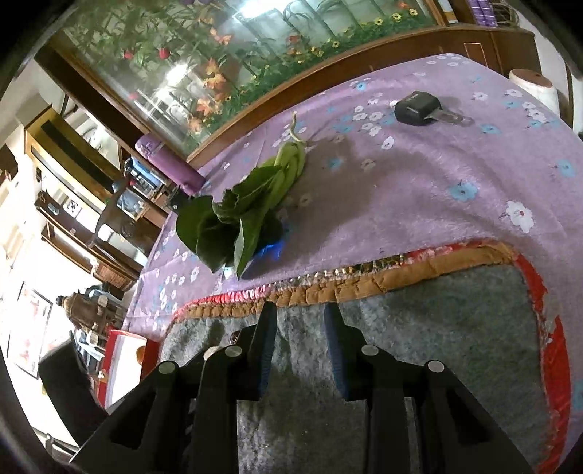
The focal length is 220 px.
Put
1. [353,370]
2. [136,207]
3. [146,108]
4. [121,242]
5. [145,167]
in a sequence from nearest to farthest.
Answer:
[353,370] → [146,108] → [145,167] → [136,207] → [121,242]

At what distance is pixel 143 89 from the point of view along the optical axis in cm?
86.8

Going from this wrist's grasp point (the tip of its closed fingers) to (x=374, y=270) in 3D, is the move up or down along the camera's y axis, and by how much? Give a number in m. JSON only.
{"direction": "up", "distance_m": 0.024}

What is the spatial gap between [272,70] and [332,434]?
1.316 m

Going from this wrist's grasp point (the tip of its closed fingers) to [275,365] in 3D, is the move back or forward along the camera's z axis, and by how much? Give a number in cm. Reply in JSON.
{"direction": "forward", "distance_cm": 1.9}

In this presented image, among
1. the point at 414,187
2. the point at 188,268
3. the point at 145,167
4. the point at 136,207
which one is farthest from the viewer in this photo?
the point at 136,207

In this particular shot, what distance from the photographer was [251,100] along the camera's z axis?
3.303ft

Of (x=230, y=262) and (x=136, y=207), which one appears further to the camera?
(x=136, y=207)

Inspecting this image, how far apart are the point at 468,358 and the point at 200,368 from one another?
0.418ft

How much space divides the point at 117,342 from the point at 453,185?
635 mm

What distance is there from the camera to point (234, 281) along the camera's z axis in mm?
227

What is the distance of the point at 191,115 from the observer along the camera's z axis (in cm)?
106.8

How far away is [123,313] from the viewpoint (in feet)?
8.552

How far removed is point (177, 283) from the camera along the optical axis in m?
0.328

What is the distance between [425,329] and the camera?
0.106 m

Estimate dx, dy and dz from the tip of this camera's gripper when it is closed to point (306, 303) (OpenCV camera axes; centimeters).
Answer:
(0.5, 0.1, 2.8)

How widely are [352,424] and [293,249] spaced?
0.152 metres

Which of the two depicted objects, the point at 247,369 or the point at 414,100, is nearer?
the point at 247,369

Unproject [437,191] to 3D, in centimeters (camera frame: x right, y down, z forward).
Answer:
(11.2, -4.8, 15.0)

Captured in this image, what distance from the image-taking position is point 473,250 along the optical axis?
99 mm

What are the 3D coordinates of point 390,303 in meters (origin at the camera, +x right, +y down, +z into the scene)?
(0.056, 0.032, 0.124)

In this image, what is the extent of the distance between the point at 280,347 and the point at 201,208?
0.572ft

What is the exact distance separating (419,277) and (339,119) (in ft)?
0.969

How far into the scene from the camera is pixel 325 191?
229 millimetres

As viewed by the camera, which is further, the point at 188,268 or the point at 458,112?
the point at 188,268

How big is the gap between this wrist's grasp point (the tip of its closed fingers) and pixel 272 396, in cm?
7.1

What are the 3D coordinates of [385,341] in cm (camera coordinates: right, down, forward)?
(5.1, 5.3, 11.7)
